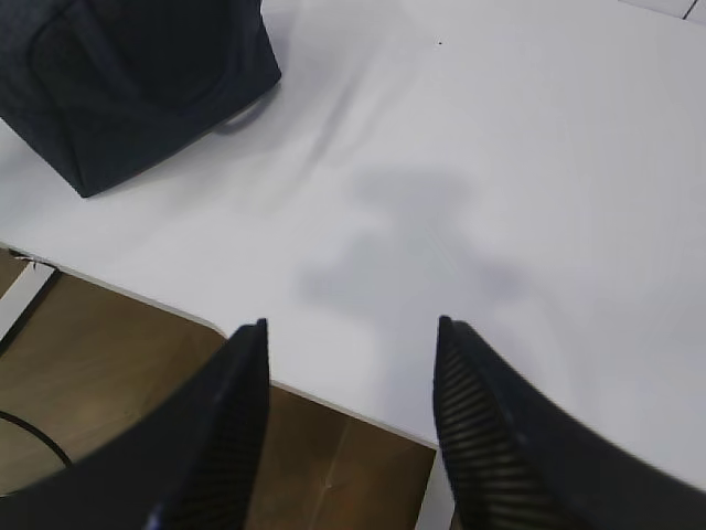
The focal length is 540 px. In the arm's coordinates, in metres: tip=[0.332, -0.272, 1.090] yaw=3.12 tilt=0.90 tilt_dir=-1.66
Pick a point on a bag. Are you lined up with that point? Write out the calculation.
Bag: pixel (111, 83)
Spot straight below the gripper: (292, 505)
Gap right in the picture ≈ -0.155 m
Gap up in the picture ≈ 0.265 m
Picture right, in the arm's axes = (cos(yaw), sin(yaw)) = (cos(3.12), sin(3.12)) = (-1.000, 0.022)
Picture up, in the arm's axes = (-sin(yaw), cos(yaw)) = (-0.022, -1.000)
Move = gap right × picture right + gap up × picture up = -0.155 × (-1.000, 0.022) + 0.265 × (-0.022, -1.000) = (0.149, -0.268) m
New position = tip + move = (0.332, -0.272) + (0.149, -0.268) = (0.481, -0.540) m
Length of the move = √(0.149² + (-0.268)²) = 0.307 m
Lined up (within 0.02 m)? 0.307 ≥ 0.02, so no
